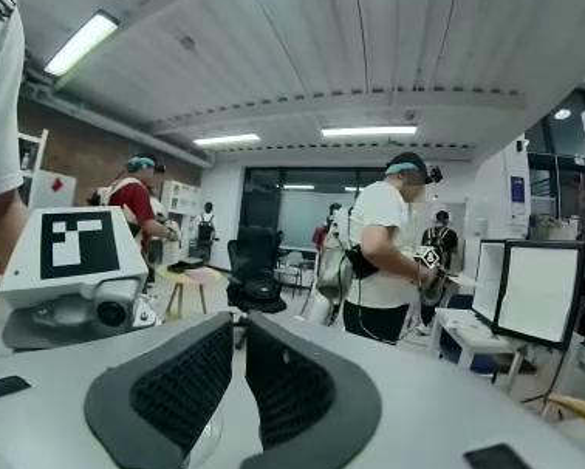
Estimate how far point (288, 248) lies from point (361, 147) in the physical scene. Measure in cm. Straight line: 251.6 centimetres.
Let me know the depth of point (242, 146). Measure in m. 4.705 metres, roughly.
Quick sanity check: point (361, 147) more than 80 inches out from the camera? yes
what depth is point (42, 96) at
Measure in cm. Roughly 177.8 centimetres.
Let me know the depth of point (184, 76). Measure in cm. I'd say 219.3 centimetres.
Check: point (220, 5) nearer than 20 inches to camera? no
